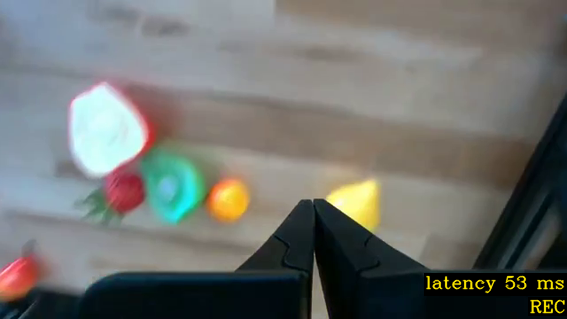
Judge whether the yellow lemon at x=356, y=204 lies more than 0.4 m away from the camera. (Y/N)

N.

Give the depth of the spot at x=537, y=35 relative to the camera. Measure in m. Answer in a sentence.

The depth is 0.178 m.

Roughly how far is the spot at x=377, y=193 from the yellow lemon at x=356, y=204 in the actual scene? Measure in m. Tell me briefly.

Somewhere around 0.025 m.

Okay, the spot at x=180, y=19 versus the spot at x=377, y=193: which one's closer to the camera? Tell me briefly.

The spot at x=180, y=19, by the look of it.

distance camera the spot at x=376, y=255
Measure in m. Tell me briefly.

Approximately 0.064 m.

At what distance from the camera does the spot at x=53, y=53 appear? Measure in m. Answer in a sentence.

It's roughly 0.197 m from the lens.

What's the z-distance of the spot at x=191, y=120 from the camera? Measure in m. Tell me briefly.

Approximately 0.211 m.

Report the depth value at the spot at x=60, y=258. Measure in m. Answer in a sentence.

It's about 0.276 m away.

